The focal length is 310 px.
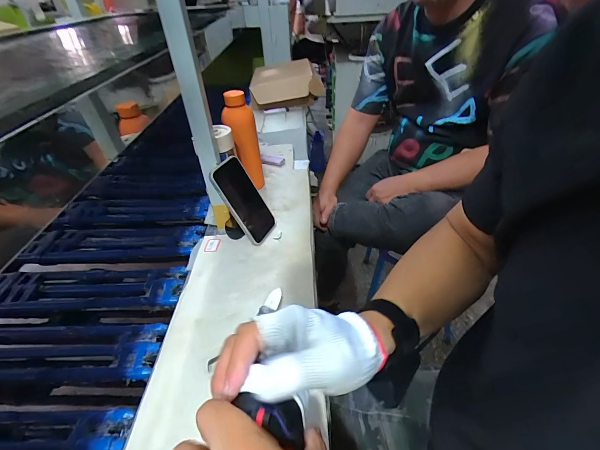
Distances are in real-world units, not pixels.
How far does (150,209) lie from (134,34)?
55.1 cm

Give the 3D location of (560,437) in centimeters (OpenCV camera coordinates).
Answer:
(15.4, 12.6, 18.6)

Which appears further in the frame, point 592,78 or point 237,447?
point 592,78

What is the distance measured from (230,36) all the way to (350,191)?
749mm

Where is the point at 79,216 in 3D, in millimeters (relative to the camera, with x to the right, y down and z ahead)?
(-558, -20, 796)

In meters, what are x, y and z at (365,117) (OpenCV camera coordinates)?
(0.189, -0.312, 0.912)

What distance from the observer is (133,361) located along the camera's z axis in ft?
1.649

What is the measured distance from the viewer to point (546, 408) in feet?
0.639

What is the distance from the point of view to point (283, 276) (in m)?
0.528

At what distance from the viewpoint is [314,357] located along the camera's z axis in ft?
0.779

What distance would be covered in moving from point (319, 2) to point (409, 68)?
1.334 meters

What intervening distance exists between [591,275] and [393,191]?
63.4cm

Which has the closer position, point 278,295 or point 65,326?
point 278,295

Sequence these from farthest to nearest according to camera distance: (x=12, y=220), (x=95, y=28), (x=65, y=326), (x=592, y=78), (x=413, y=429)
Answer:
1. (x=95, y=28)
2. (x=12, y=220)
3. (x=65, y=326)
4. (x=413, y=429)
5. (x=592, y=78)

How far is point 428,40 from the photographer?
0.751 m

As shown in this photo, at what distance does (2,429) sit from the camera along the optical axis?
17.01 inches

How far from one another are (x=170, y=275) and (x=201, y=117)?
0.321 metres

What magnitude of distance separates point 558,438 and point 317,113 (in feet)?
9.376

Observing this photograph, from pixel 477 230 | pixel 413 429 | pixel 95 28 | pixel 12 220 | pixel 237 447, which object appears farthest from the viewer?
pixel 95 28

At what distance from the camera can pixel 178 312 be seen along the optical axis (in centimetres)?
48.9

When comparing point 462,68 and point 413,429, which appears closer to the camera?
point 413,429

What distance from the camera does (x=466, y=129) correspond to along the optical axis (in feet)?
2.441

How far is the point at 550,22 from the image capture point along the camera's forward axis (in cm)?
57.9
